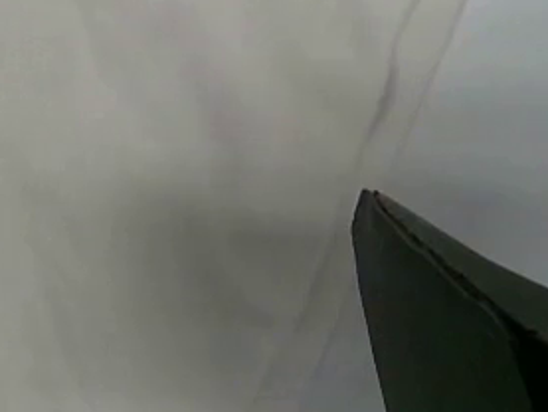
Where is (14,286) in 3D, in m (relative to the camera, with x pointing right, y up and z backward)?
(-0.088, -0.027, -0.259)

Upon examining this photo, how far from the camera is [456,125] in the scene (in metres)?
0.235

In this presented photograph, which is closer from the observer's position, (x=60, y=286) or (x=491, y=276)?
(x=491, y=276)

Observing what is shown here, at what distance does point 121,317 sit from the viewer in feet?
0.850

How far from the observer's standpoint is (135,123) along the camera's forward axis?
0.241 meters

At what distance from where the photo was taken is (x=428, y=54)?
230 mm

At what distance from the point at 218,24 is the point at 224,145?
0.037 metres

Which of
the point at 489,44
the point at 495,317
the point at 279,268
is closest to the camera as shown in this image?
the point at 495,317

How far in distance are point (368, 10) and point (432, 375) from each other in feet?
0.462

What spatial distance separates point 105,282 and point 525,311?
183 mm

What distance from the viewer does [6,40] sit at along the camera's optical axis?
235 mm

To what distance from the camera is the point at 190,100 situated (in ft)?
0.780

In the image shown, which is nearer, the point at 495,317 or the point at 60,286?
the point at 495,317

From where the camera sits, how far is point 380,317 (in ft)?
0.455

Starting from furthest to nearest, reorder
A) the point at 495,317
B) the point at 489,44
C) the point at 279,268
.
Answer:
the point at 279,268, the point at 489,44, the point at 495,317

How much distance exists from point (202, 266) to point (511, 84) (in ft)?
0.357

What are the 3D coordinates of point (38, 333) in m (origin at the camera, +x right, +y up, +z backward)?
(-0.081, -0.044, -0.263)

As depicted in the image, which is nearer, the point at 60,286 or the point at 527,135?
the point at 527,135

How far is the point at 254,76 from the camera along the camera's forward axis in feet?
0.770

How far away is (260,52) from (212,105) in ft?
0.072

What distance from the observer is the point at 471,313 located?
97 mm

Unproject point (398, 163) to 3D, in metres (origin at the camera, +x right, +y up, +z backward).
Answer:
(0.037, 0.013, -0.239)

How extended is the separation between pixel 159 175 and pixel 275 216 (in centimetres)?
3.9
